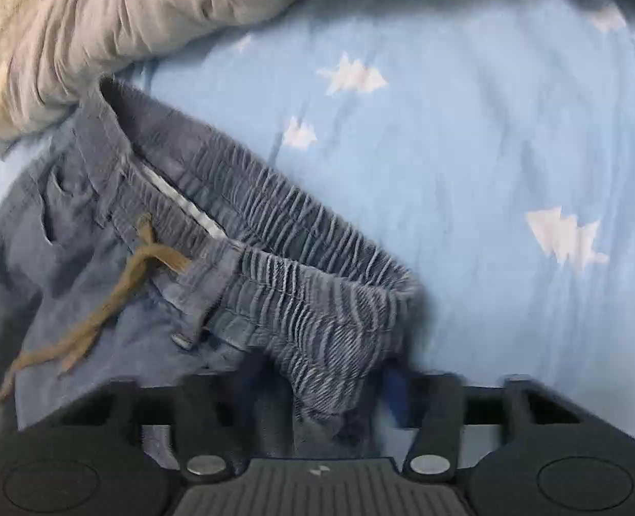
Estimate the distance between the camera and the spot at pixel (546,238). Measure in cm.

15.6 centimeters

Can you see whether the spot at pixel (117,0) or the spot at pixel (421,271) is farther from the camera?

the spot at pixel (117,0)

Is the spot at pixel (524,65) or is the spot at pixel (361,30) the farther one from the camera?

the spot at pixel (361,30)

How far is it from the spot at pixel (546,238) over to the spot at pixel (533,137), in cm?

5.4 centimeters

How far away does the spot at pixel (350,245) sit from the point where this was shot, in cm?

15.9 centimeters

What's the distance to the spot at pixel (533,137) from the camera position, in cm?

16.6 centimeters

